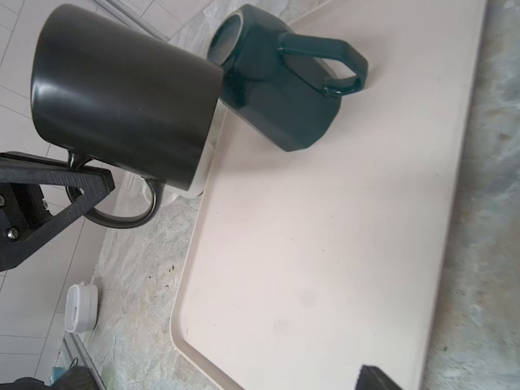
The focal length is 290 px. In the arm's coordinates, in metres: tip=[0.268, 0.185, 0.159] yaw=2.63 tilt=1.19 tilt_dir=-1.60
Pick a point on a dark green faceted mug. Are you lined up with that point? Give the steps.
Dark green faceted mug: pixel (280, 94)
Where the gripper would land if lowered vertically: (405, 384)
Error right in the picture ≈ -0.018 m
Error up in the picture ≈ 0.200 m
Picture right, in the arm's axes = (cos(yaw), sin(yaw)) = (cos(2.63), sin(2.63)) = (-0.872, 0.490)
Picture up, in the arm's axes = (-sin(yaw), cos(yaw)) = (-0.490, -0.872)
Move = error right × picture right + error up × picture up = -0.018 × (-0.872, 0.490) + 0.200 × (-0.490, -0.872) = (-0.082, -0.183) m
New position = tip + move = (0.268, 0.185) + (-0.082, -0.183) = (0.186, 0.002) m
Length of the move = √((-0.082)² + (-0.183)²) = 0.201 m
Lined up (within 0.02 m)? 0.201 ≥ 0.02, so no
